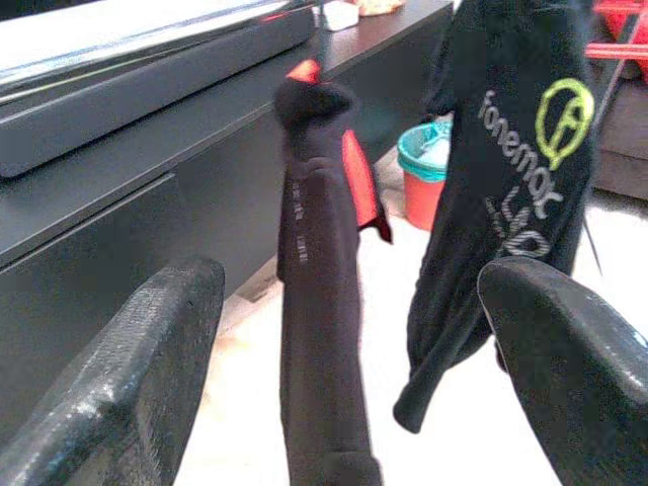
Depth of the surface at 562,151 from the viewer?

0.401 m

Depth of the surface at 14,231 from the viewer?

0.484 m

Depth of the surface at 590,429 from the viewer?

0.065 m

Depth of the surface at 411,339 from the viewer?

0.726 m

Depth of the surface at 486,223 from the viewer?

0.533 m

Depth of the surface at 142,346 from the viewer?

0.061 m

